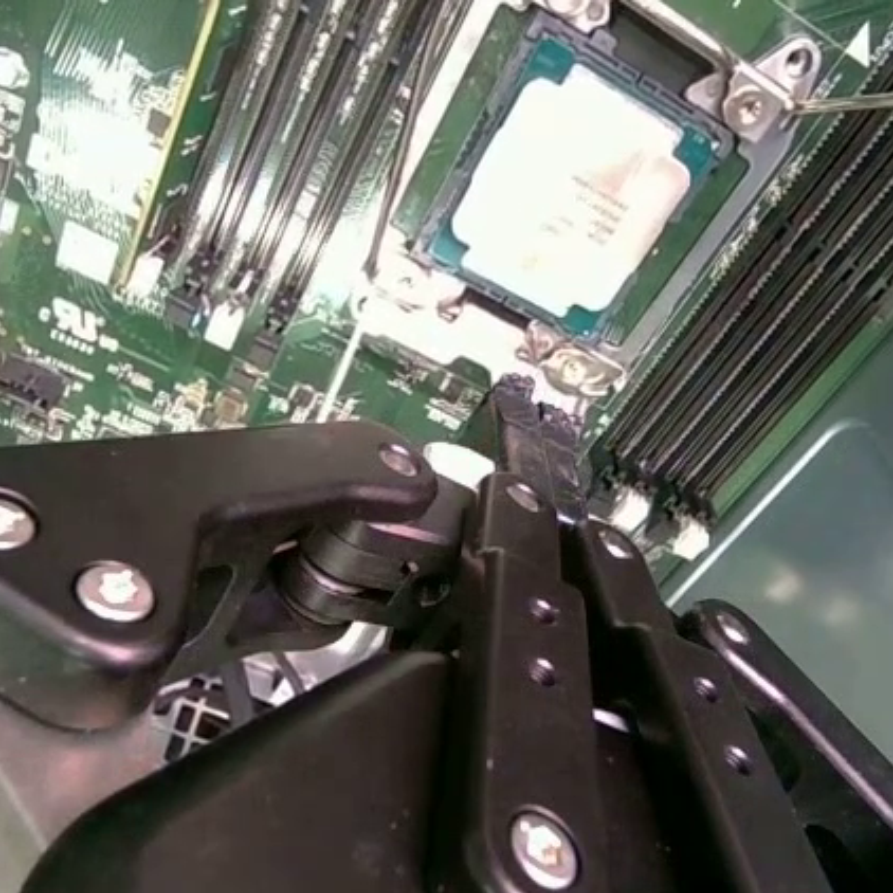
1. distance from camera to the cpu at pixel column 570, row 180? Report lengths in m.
about 0.184 m
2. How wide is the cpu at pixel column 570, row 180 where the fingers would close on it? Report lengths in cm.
about 4.4 cm
